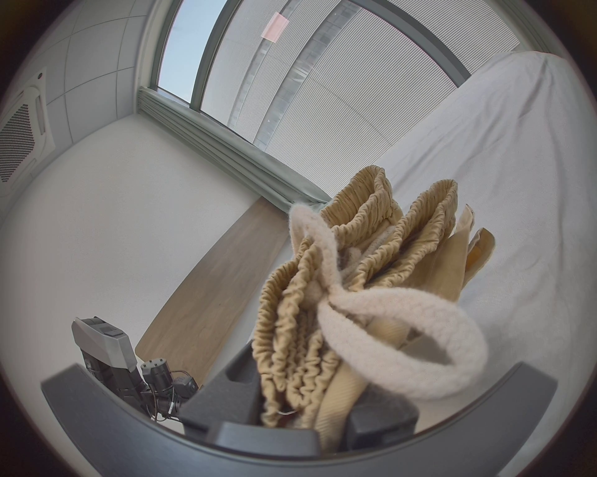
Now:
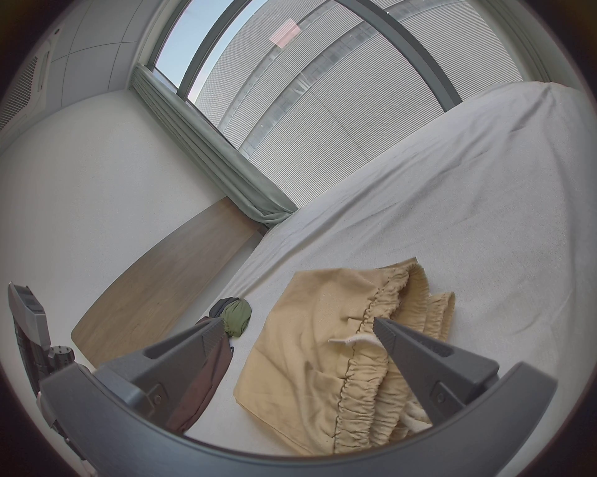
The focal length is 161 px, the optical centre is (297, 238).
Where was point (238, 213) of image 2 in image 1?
[276, 210]
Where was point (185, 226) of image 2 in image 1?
[231, 230]
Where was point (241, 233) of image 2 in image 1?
[282, 228]
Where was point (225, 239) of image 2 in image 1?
[269, 237]
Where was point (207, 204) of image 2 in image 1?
[246, 206]
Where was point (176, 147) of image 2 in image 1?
[202, 159]
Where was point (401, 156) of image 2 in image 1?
[428, 139]
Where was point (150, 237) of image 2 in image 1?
[201, 246]
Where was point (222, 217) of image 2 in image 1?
[262, 217]
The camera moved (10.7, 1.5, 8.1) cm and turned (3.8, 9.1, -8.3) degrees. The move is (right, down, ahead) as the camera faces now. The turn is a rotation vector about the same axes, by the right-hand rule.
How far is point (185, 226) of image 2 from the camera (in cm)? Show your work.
In image 1: (231, 230)
Lens distortion: too large to triangulate
Depth by eye ≈ 93.7 cm
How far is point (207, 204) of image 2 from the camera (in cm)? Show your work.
In image 1: (246, 206)
Lens distortion: too large to triangulate
Depth by eye ≈ 115.3 cm
